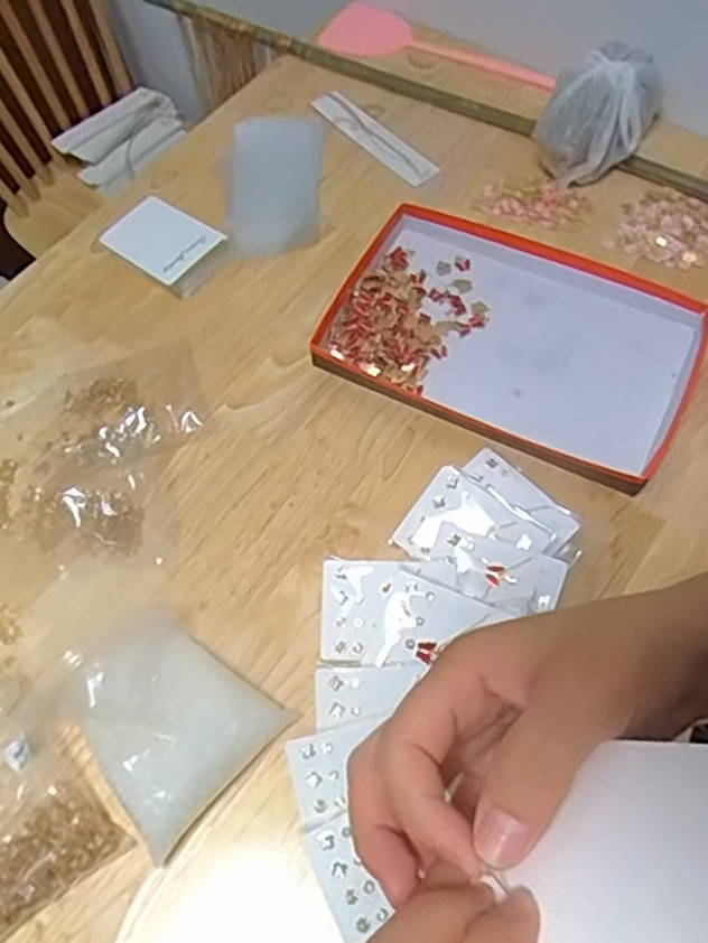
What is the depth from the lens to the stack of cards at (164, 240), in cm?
79.9
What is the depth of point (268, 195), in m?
0.854
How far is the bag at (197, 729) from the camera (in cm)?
57.0
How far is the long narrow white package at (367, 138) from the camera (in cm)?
88.5
